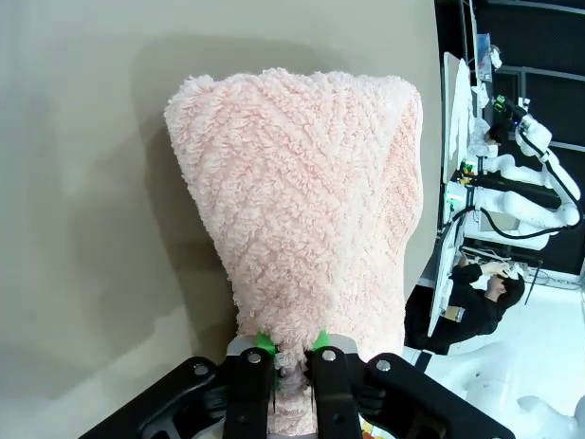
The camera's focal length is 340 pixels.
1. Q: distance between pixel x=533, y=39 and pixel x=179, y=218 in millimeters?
4195
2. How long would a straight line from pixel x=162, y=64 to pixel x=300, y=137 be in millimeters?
66
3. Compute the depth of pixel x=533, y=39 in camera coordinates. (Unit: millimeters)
2713
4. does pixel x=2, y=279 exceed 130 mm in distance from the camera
No.
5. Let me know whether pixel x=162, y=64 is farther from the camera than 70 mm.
Yes.
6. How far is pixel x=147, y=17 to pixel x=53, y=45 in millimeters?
42
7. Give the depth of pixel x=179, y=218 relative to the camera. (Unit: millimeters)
144
